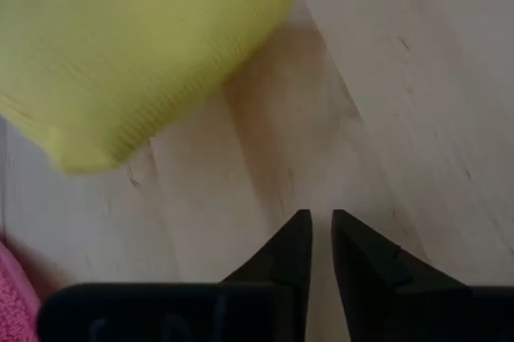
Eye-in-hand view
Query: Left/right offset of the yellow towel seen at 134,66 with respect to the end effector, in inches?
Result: It comes to 2 in left.
